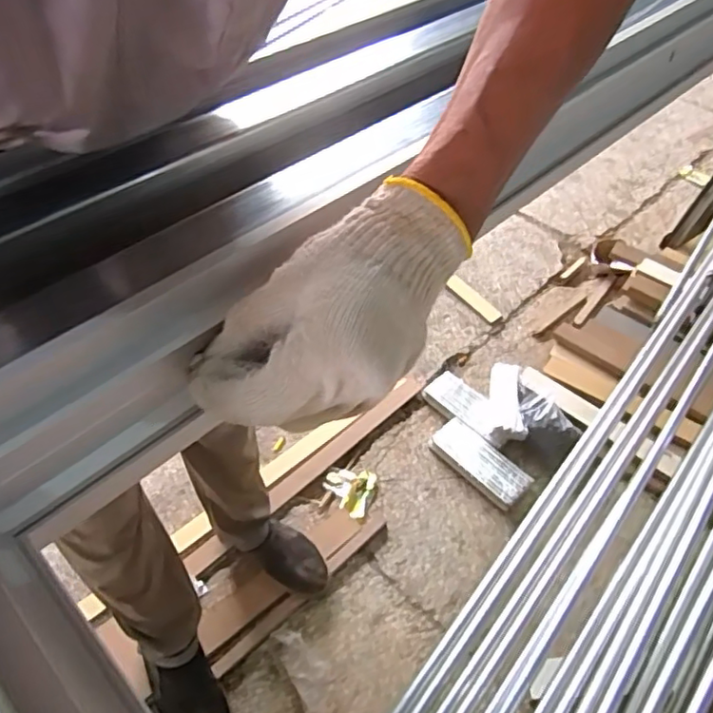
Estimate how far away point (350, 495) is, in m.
1.302
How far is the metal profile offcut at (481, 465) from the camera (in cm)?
135.7
